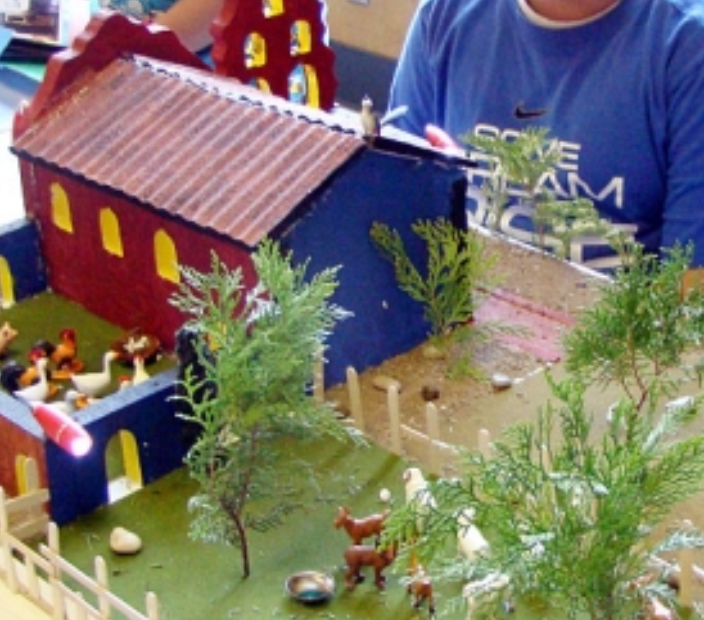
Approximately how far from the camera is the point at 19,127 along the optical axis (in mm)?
1929

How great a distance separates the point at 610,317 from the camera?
1564 mm

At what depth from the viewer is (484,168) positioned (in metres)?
1.91

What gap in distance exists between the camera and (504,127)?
2206mm

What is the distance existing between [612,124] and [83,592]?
966 mm

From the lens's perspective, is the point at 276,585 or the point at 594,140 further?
the point at 594,140

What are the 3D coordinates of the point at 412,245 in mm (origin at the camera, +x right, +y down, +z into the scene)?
(64, -68, 1785)

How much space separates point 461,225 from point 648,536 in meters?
0.57

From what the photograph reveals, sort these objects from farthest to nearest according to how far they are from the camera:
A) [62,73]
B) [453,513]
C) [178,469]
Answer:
[62,73]
[178,469]
[453,513]

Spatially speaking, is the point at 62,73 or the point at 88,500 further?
the point at 62,73

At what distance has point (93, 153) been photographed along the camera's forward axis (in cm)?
185

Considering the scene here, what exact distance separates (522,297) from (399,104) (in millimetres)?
580

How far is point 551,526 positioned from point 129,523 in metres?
0.45

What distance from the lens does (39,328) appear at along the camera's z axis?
1.89 m

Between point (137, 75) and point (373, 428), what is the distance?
1.72 ft

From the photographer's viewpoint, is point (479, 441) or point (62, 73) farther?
point (62, 73)

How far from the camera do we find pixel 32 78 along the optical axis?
266cm

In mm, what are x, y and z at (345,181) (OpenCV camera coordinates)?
(-6, -127, 1676)

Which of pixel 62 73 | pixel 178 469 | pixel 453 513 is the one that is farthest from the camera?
pixel 62 73

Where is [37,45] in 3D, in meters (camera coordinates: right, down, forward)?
(-0.50, -0.42, 2.70)

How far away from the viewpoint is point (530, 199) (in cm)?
197

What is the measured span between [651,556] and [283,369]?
1.13 ft

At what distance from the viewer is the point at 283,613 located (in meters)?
1.41
